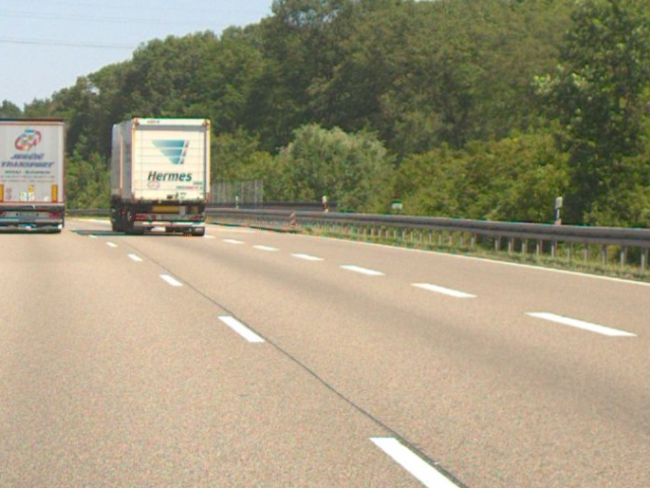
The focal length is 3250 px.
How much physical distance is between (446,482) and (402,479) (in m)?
0.32

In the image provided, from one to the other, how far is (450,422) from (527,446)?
184 centimetres

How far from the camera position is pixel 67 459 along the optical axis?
17761 millimetres

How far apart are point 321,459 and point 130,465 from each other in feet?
3.63

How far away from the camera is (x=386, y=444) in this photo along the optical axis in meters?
18.9

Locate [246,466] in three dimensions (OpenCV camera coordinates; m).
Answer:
(-0.42, 1.18, 17.37)

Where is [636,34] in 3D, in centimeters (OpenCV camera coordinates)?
(728, -488, 7680)

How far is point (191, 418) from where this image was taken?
20.8 metres

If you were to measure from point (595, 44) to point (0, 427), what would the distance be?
58.9m

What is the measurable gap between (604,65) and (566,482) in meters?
61.0

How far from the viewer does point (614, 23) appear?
77.5 meters

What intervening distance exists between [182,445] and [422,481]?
7.83 feet

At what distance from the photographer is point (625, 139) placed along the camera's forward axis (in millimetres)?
76593

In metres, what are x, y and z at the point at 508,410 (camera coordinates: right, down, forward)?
(1.21, 1.10, 21.67)

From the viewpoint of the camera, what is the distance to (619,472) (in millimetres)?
17345

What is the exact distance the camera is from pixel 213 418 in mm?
20759

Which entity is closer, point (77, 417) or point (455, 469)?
point (455, 469)

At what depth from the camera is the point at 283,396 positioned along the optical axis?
22721 mm

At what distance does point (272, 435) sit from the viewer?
19.4 metres
